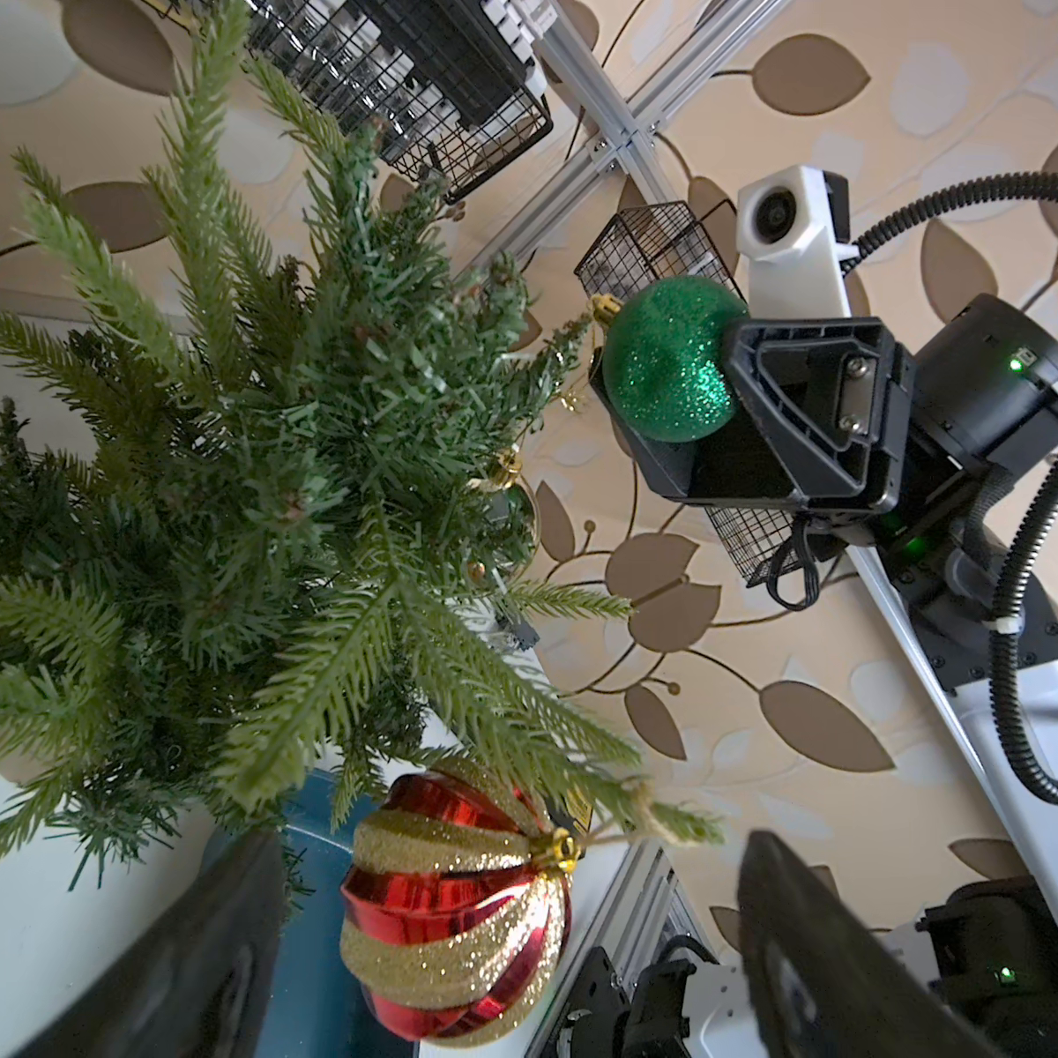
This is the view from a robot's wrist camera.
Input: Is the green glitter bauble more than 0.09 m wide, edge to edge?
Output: nope
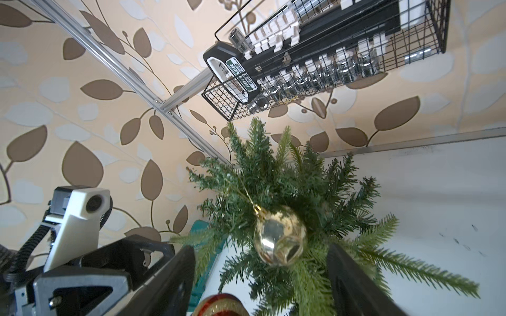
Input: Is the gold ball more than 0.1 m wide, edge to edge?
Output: nope
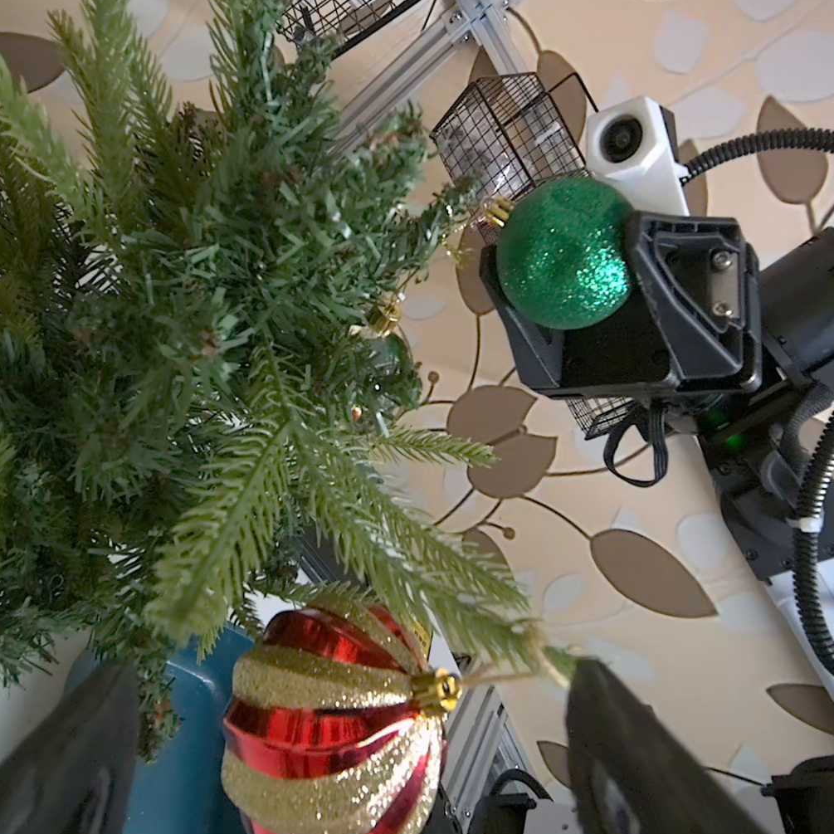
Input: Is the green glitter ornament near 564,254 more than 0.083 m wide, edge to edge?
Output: nope
